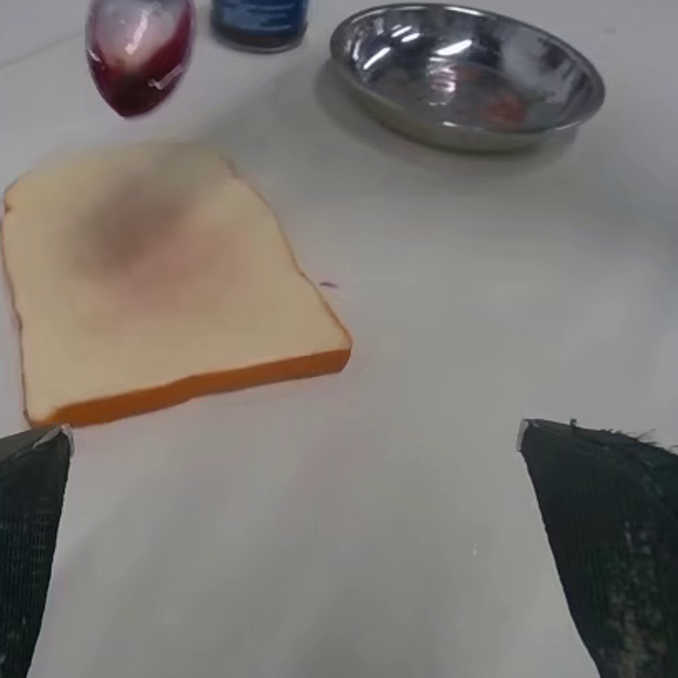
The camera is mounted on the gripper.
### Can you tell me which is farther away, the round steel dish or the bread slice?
The round steel dish.

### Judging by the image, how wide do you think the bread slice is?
10.1 centimeters.

